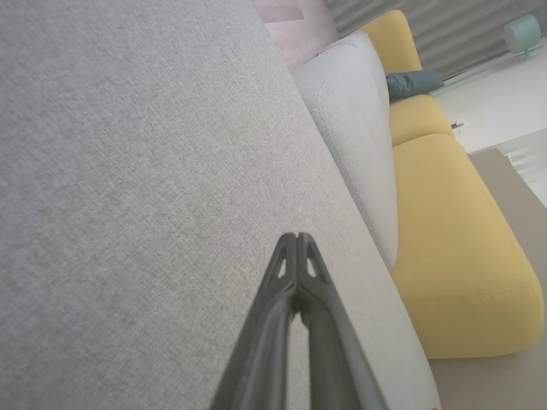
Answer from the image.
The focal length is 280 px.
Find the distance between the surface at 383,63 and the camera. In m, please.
Measured from the camera, the surface at 383,63 is 2.401 m away.
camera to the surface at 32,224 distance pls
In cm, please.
The surface at 32,224 appears at a camera distance of 11.0 cm.
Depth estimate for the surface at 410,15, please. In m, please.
From the viewpoint of this photo, the surface at 410,15 is 2.919 m away.
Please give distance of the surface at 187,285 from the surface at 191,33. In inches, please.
The surface at 191,33 lies at a distance from the surface at 187,285 of about 7.4 in.
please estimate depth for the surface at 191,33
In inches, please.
The range from the camera to the surface at 191,33 is 8.7 in.
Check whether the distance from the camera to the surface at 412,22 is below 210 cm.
nope
